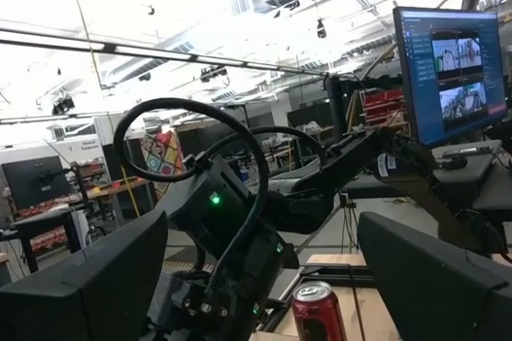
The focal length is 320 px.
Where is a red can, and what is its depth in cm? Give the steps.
Position in the image: (317, 313)
Endpoints: (295, 318), (339, 308)
Apparent size = sqrt((339 - 295)^2 + (318 - 308)^2) = 45 px
True size: about 6.2 cm
Depth = focal length * true size / apparent size = 320 * 6.2 / 45 = 44.1 cm
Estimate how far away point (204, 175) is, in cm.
26.8
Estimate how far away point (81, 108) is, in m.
5.26
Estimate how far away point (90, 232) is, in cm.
321.2
